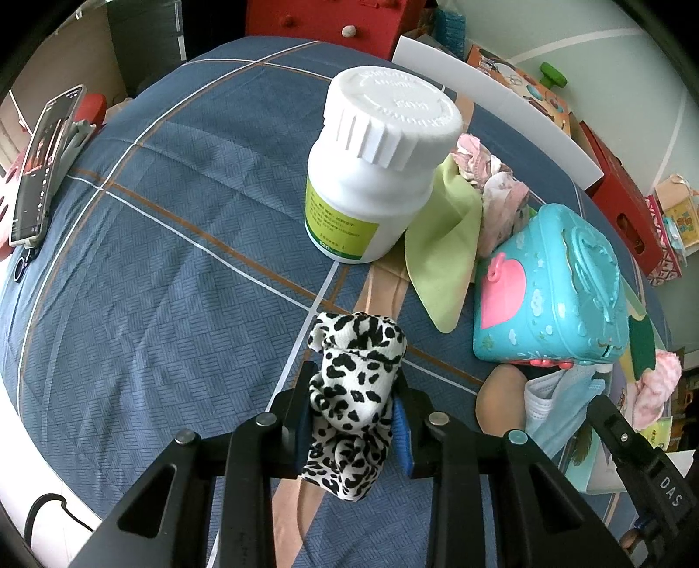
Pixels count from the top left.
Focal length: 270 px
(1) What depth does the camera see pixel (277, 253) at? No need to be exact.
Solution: roughly 0.15 m
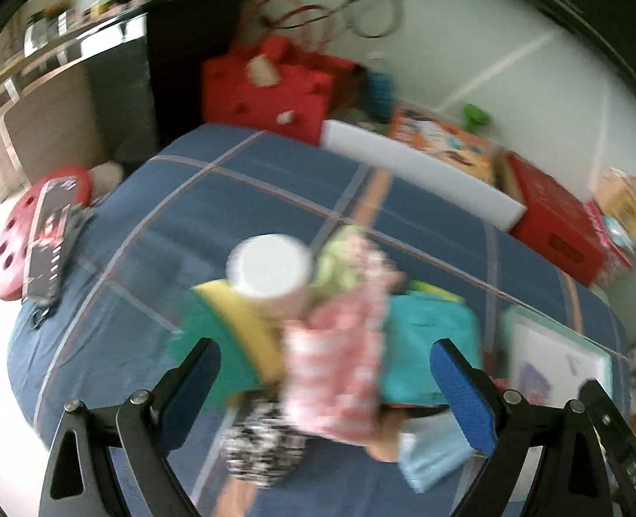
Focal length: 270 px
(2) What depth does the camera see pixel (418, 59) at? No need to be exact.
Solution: roughly 0.52 m
